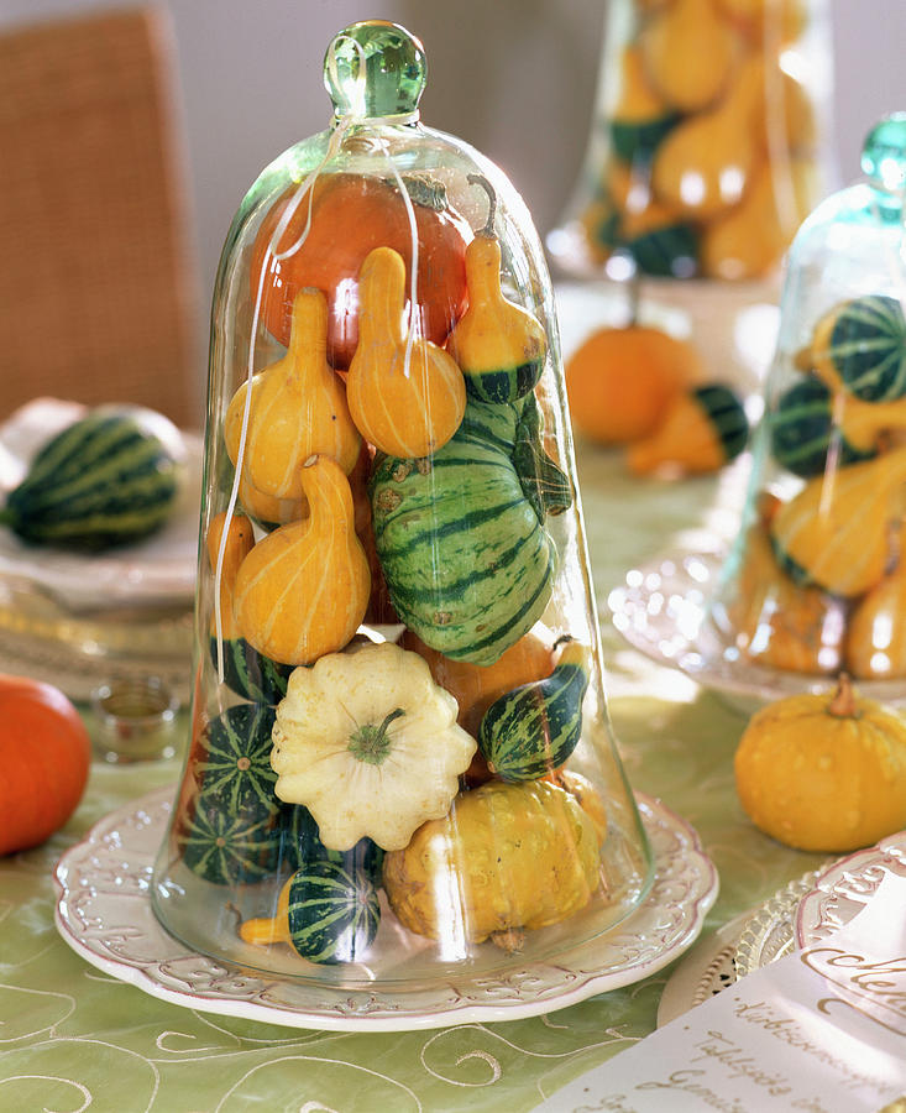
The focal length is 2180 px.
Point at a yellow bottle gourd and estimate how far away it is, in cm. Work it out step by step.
Pixel: (493, 325)
Edge pixels: (474, 174), (506, 402)
Span in the image = sqrt((506 - 474)^2 + (402 - 174)^2) = 230 px
Physical span: about 9.5 cm
Distance = focal length * physical span / span in the image = 2180 * 9.5 / 230 = 90.0 cm
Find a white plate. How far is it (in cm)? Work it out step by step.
Pixel: (308, 1001)
Edge pixels: (61, 931), (689, 946)
Span in the image = sqrt((689 - 61)^2 + (946 - 931)^2) = 628 px
Physical span: about 26.5 cm
Distance = focal length * physical span / span in the image = 2180 * 26.5 / 628 = 92.0 cm
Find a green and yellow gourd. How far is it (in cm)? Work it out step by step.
Pixel: (470, 533)
Edge pixels: (450, 657), (495, 407)
Span in the image = sqrt((495 - 450)^2 + (657 - 407)^2) = 254 px
Physical span: about 10.4 cm
Distance = focal length * physical span / span in the image = 2180 * 10.4 / 254 = 89.3 cm
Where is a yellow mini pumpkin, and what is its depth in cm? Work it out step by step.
Pixel: (497, 865)
Edge pixels: (388, 899), (596, 832)
Span in the image = sqrt((596 - 388)^2 + (899 - 832)^2) = 219 px
Physical span: about 9.1 cm
Distance = focal length * physical span / span in the image = 2180 * 9.1 / 219 = 90.6 cm
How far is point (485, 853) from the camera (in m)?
0.902
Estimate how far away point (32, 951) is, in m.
0.970
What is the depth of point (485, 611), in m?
0.895
